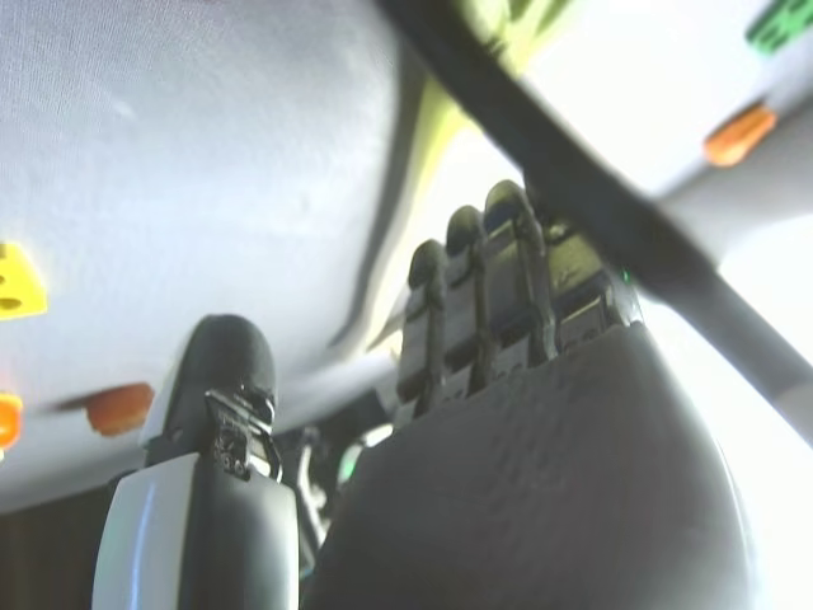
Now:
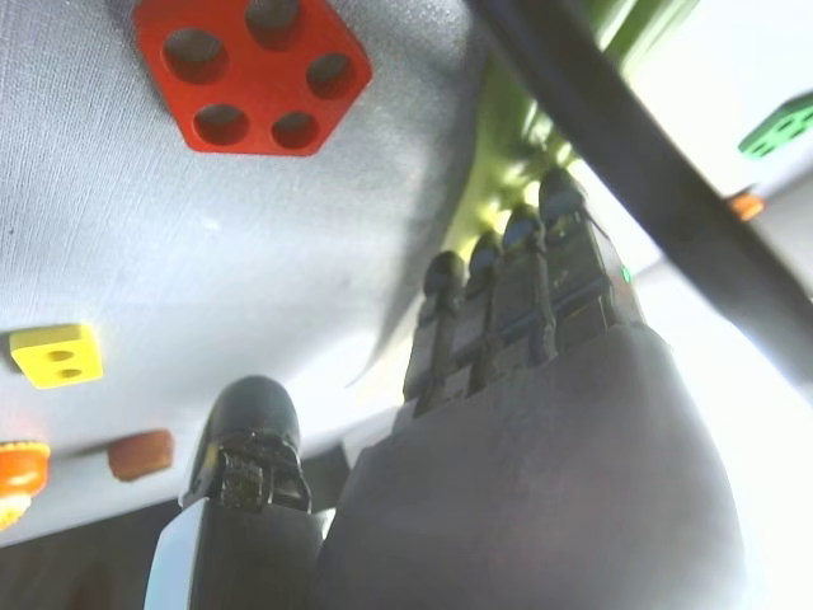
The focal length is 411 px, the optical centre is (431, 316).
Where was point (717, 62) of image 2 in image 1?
out of view
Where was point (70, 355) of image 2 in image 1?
[2, 280]
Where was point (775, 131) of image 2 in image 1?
[788, 11]
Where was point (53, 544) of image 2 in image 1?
[63, 509]
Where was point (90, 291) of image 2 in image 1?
[2, 198]
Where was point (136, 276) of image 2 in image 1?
[51, 179]
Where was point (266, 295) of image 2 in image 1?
[215, 213]
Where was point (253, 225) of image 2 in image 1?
[174, 110]
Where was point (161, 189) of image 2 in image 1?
[46, 51]
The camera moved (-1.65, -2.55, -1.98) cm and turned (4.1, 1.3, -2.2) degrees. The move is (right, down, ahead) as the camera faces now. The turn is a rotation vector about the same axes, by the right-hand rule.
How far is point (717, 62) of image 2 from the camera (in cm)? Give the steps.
Same point in image 1: out of view, so can't triangulate
Depth by eye ≈ 16.6 cm
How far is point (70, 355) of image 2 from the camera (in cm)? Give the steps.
Same point in image 1: (2, 280)
Lens distortion: too large to triangulate
Depth by eye ≈ 16.7 cm
